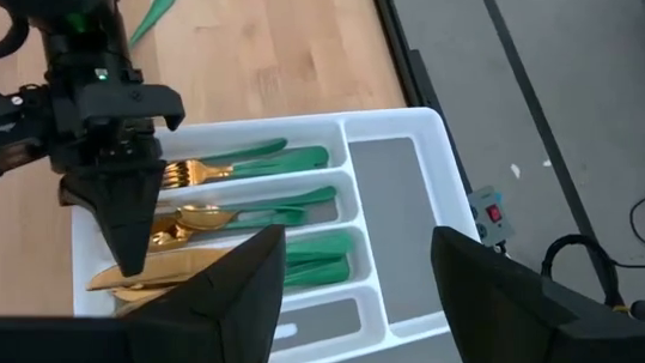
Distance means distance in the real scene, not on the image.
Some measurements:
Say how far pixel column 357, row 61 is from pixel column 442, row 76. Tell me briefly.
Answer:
About 1.26 meters.
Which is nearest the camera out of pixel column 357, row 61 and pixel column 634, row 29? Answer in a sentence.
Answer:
Pixel column 357, row 61 sits closer.
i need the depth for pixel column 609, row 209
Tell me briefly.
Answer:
Depth: 1.63 meters.
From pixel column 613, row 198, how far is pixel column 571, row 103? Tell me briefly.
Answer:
~0.46 meters
